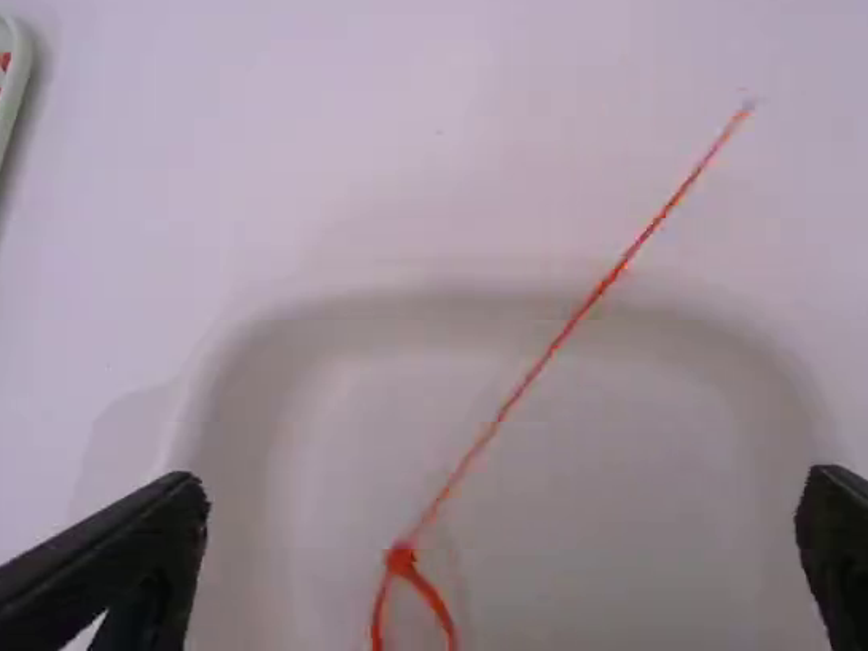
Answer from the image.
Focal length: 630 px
[request] From the jaws, how far left or right is the white bowl near (311, 325)? Measure in cm.
[reply] Left 6.3 cm
[request] How much approach distance remains between the fingertips and the white bowl near (311, 325)? Measure in cm.
[reply] 10.4 cm
